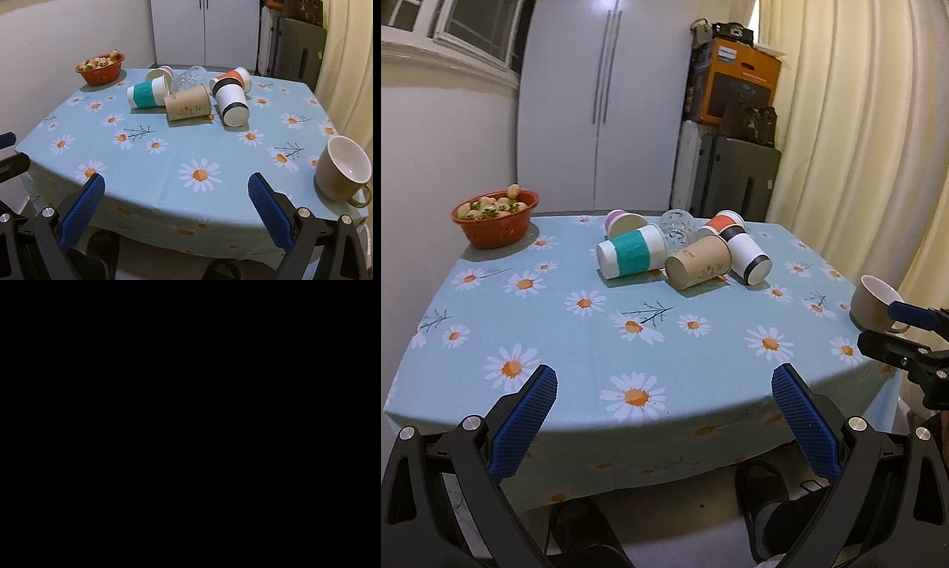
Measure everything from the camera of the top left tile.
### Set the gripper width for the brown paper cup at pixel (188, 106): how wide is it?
0.058 m

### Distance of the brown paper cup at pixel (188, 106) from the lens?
0.349 m

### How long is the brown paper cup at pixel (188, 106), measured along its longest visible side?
0.088 m

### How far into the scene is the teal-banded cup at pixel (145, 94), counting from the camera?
0.392 m

